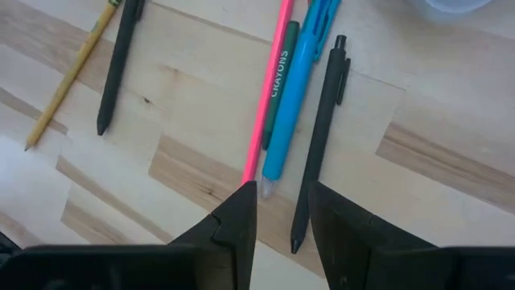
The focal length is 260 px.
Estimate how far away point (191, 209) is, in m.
0.205
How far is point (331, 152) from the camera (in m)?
0.172
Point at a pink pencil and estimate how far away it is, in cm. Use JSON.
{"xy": [265, 96], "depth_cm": 18.0}
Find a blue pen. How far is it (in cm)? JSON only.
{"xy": [294, 96], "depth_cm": 16.9}
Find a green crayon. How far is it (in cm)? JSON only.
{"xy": [280, 80], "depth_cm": 17.5}
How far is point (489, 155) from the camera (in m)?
0.146
